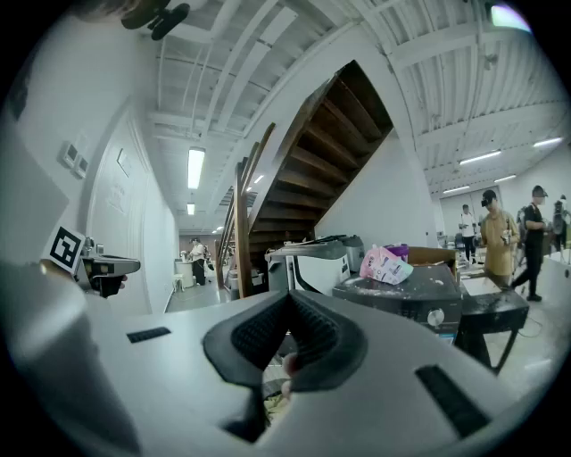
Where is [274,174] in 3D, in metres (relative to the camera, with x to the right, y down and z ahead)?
(-0.167, -0.502, 1.298)

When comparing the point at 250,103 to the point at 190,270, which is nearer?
the point at 250,103

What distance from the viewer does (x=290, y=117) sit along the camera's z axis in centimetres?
115.5

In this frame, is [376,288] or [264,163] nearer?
[376,288]

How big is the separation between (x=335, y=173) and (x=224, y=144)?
64.32 inches

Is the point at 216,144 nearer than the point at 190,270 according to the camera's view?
Yes

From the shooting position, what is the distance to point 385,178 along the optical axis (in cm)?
156.7

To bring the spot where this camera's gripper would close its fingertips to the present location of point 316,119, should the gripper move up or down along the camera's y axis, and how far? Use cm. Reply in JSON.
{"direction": "up", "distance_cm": 104.8}

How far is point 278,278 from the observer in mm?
1099

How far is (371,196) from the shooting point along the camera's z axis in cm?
172.0

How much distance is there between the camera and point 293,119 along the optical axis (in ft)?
3.50

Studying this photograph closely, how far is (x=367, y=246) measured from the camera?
177.9cm

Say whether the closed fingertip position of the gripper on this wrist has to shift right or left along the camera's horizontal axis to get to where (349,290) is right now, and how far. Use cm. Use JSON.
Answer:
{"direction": "right", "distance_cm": 29.2}

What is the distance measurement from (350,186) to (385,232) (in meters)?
0.85

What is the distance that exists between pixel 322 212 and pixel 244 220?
129.6cm

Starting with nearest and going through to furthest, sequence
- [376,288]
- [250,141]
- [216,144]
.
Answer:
[376,288] → [250,141] → [216,144]

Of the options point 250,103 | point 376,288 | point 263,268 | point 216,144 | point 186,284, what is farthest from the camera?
point 186,284

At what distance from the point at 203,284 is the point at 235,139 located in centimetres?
405.1

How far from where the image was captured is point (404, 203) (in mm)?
1424

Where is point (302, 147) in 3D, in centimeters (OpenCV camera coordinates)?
(12.5, -81.1, 130.8)

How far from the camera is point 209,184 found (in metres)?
2.74

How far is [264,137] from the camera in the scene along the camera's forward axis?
1.33 meters

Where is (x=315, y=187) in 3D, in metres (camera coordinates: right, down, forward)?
(0.319, -0.480, 1.716)

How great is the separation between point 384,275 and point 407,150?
5.978ft

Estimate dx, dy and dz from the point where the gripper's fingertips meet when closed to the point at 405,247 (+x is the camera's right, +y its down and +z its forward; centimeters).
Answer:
(69.0, 8.6, 55.1)

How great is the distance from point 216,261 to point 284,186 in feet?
9.38

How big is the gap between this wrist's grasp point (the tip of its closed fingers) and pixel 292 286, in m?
0.99
